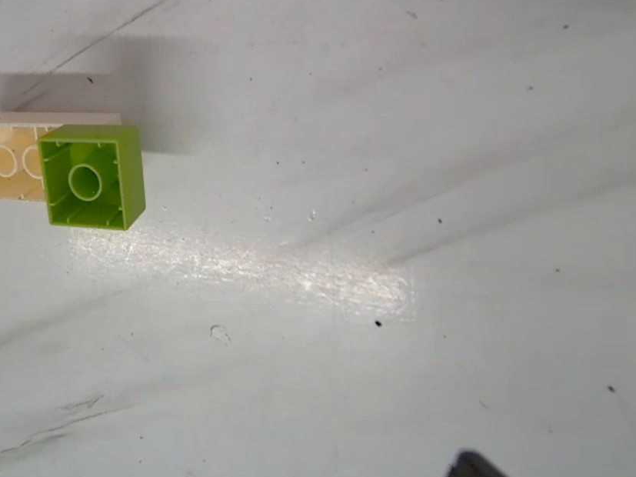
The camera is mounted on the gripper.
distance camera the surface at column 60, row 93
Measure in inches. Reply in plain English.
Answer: The camera is 7.7 in from the surface at column 60, row 93.
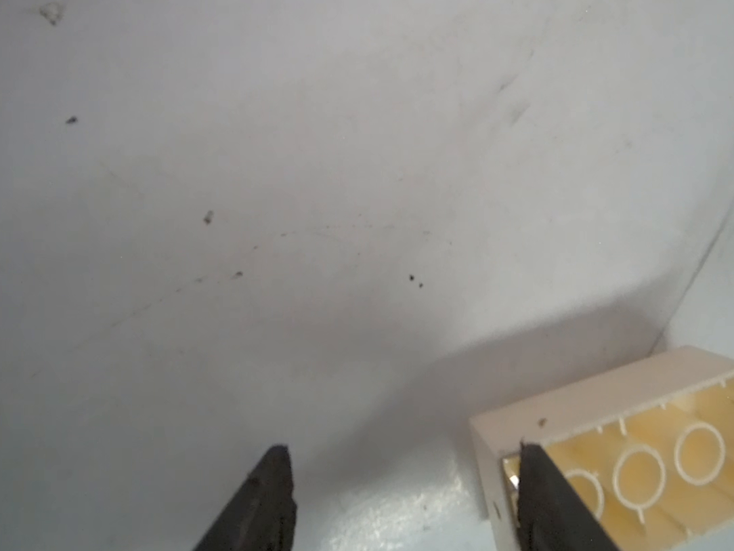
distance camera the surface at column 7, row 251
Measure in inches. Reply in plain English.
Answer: The camera is 4.1 in from the surface at column 7, row 251.
